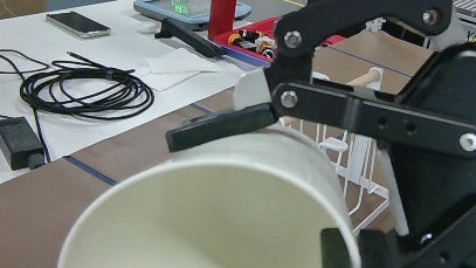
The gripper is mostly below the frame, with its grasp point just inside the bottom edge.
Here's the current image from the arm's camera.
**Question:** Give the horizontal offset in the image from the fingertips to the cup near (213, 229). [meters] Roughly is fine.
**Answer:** left 0.05 meters

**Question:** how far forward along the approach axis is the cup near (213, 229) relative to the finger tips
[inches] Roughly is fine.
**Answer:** 2 inches

